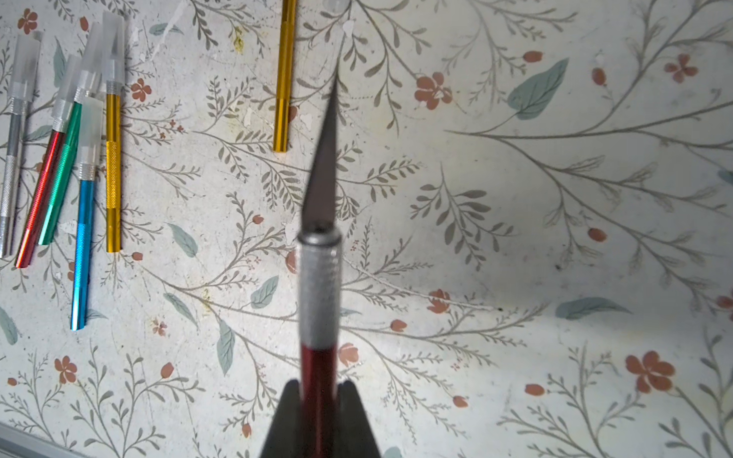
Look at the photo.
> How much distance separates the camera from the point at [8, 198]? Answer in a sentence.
The camera's distance to the point at [8, 198] comes out to 201 mm.
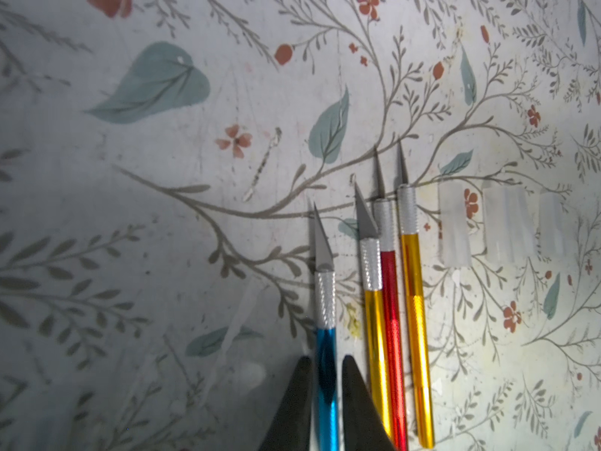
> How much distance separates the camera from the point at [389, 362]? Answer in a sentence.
The camera's distance to the point at [389, 362] comes out to 102 mm.
